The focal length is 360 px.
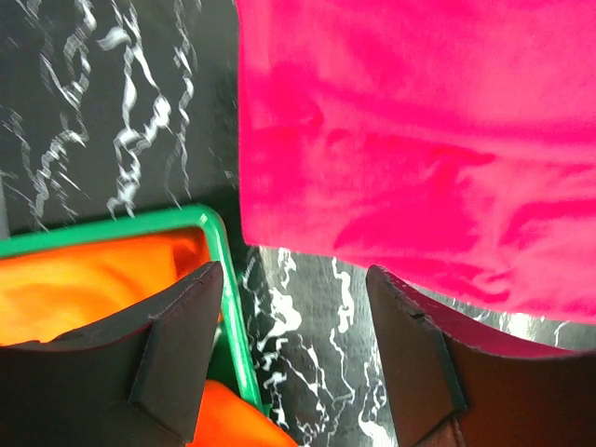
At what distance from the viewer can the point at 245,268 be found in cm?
30.7

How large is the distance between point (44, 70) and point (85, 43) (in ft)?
0.131

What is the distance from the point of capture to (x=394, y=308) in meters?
0.112

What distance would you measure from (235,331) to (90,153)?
186 millimetres

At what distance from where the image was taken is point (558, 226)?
289mm

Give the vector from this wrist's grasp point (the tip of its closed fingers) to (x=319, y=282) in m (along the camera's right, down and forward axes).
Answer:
(0.019, 0.028, 0.159)

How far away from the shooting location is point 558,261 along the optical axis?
291 mm

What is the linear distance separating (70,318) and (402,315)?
231 millimetres

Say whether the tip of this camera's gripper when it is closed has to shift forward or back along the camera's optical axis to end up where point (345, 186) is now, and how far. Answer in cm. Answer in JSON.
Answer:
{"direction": "forward", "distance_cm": 13.3}

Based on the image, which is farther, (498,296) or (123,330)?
(498,296)

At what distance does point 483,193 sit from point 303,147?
0.144 meters

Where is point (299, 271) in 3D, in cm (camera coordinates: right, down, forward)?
(0.0, 3.7, 30.7)

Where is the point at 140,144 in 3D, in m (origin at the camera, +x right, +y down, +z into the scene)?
(-0.128, -0.066, 0.290)

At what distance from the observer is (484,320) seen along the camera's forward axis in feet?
1.020

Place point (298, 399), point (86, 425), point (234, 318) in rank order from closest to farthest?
1. point (86, 425)
2. point (234, 318)
3. point (298, 399)

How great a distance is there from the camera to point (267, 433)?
0.814ft

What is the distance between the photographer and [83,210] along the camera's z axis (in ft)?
0.989

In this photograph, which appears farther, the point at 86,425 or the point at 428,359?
the point at 428,359

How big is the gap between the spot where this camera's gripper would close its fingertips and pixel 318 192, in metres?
0.140

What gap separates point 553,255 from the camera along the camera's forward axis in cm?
28.9

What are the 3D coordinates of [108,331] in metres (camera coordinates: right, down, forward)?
(-0.041, 0.022, 0.077)

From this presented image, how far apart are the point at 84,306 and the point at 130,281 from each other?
0.116 ft

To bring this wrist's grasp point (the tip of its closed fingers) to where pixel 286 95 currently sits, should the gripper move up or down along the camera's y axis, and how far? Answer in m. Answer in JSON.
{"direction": "up", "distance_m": 0.119}

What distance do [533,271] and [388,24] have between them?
0.224 m

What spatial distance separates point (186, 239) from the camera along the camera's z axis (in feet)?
0.835

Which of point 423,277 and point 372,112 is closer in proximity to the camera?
point 372,112

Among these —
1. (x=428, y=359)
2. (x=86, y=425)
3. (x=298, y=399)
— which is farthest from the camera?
(x=298, y=399)
